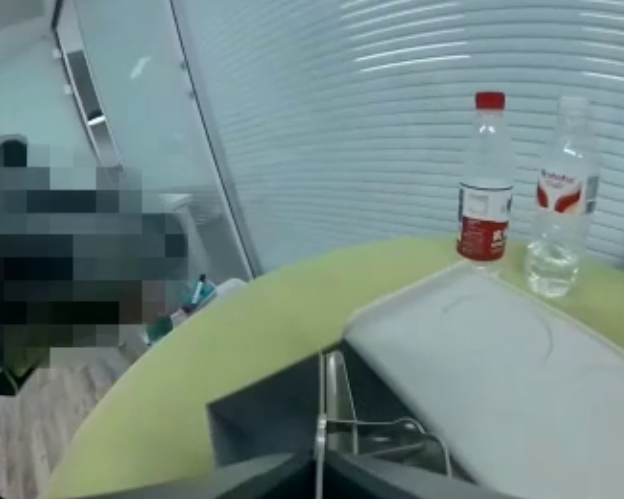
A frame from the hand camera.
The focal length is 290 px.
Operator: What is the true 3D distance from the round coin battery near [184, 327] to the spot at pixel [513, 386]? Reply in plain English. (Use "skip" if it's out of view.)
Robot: skip
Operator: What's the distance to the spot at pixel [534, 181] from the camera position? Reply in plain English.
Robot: It's about 43.5 cm away.
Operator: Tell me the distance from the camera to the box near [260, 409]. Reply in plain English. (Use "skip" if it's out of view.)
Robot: The depth is 20.7 cm.
